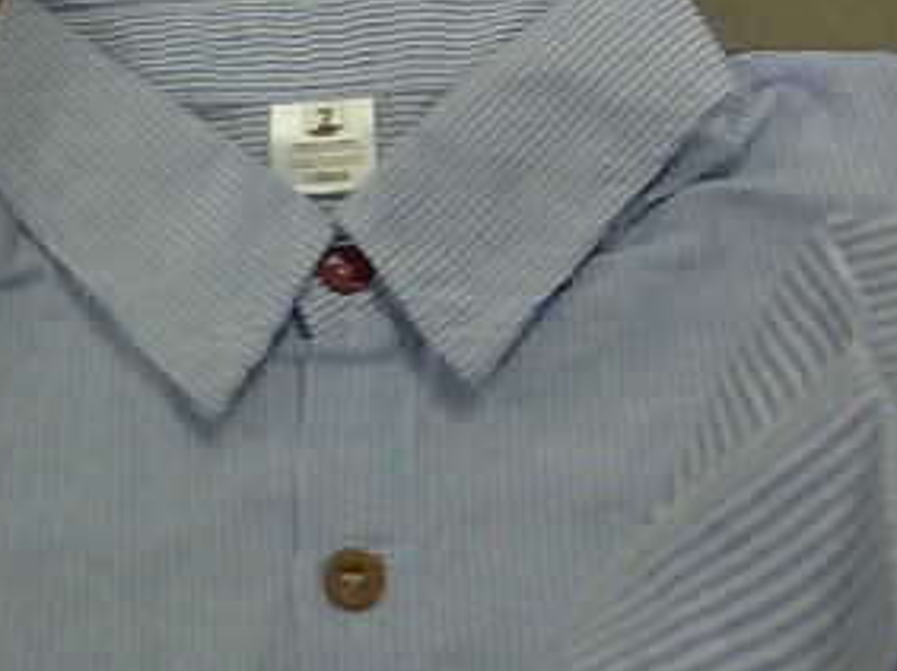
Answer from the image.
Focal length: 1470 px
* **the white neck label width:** 26 mm
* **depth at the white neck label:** 356 mm
